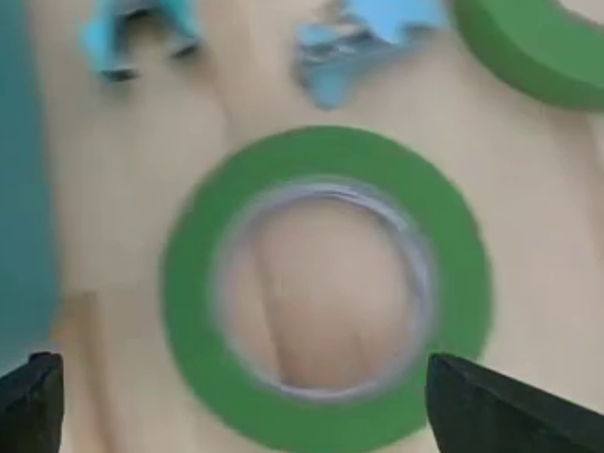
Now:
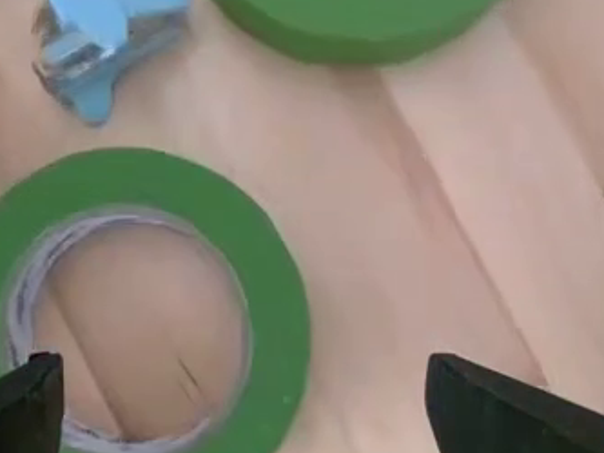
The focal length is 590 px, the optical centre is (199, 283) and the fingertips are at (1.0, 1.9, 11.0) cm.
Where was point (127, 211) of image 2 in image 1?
[347, 186]
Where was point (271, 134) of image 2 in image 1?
[479, 151]
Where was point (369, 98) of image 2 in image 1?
[577, 139]
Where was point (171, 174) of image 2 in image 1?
[398, 162]
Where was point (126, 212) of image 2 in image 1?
[345, 187]
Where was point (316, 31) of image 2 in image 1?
[557, 70]
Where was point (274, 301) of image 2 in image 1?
[465, 293]
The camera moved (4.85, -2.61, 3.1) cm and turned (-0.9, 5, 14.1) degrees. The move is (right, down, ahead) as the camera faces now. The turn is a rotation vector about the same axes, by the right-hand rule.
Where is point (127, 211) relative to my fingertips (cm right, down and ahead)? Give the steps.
Match in image 1: (347, 186)
Lens distortion: small
Corrected for the turn = (347, 186) rotated by (0.9, -5, -14.1) degrees = (266, 152)
Shift in x = 266 - 127 = 139 px
Pixels from centre = 266 - 199 = 67 px
Depth = (focal length * move right - pixels from centre * move ahead) / shift = (590 * 4.85 - 67 * 3.1) / 139 = (2861.5 - 207.7) / 139 = 2653.8 / 139 = 19.1 cm
Right of the camera = (x - centre x) * depth / focal length = (127 - 199) * 19.1 / 590 = -2.3 cm
Down from the camera = (y - centre y) * depth / focal length = (211 - 283) * 19.1 / 590 = -2.3 cm
From the fingertips = (right, down, depth) - fingertips = (-2.3, -2.3, 19.1) - (1.0, 1.9, 11.0) = (-3.3, -4.2, 8.1) cm
Between the fingers? no
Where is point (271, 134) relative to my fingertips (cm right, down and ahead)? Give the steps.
Match in image 1: (479, 151)
Lens distortion: small
Corrected for the turn = (479, 151) rotated by (0.9, -5, -14.1) degrees = (380, 90)
Shift in x = 380 - 271 = 109 px
Pixels from centre = 380 - 199 = 181 px
Depth = (focal length * move right - pixels from centre * move ahead) / shift = (590 * 4.85 - 181 * 3.1) / 109 = (2861.5 - 561.1) / 109 = 2300.4 / 109 = 21.1 cm
Right of the camera = (x - centre x) * depth / focal length = (271 - 199) * 21.1 / 590 = 2.6 cm
Down from the camera = (y - centre y) * depth / focal length = (134 - 283) * 21.1 / 590 = -5.3 cm
From the fingertips = (right, down, depth) - fingertips = (2.6, -5.3, 21.1) - (1.0, 1.9, 11.0) = (1.6, -7.2, 10.1) cm
Between the fingers? no
